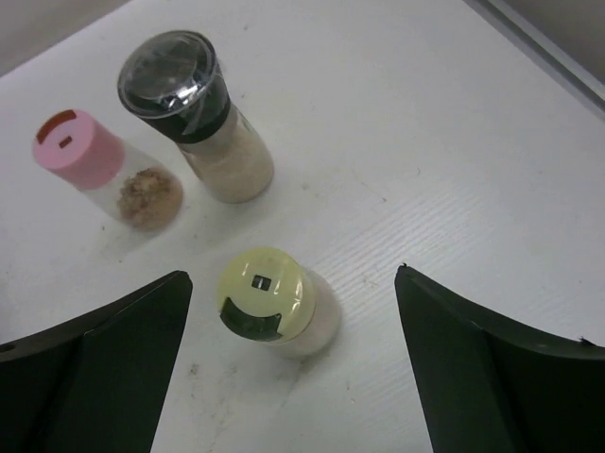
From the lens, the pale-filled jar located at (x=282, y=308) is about 182 mm away.
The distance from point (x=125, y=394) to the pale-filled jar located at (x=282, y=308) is 93 mm.
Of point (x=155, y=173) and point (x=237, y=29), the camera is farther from point (x=237, y=29).
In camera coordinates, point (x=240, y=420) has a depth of 267 mm.
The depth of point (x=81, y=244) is 343 mm.
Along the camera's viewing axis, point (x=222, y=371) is 281 mm out.
